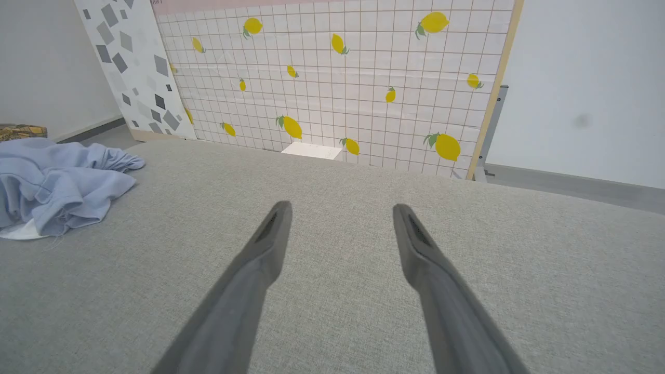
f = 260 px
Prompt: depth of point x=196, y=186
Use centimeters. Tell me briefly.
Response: Relative to the camera, point x=196, y=186 sits at a depth of 38.5 centimeters.

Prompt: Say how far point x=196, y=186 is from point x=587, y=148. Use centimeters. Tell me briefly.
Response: Going straight from point x=196, y=186 to point x=587, y=148 covers 119.6 centimeters.

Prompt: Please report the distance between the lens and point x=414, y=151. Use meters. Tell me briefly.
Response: Seen from the camera, point x=414, y=151 lies at a depth of 0.897 meters.

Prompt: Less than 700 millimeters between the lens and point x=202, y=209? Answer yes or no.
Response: yes

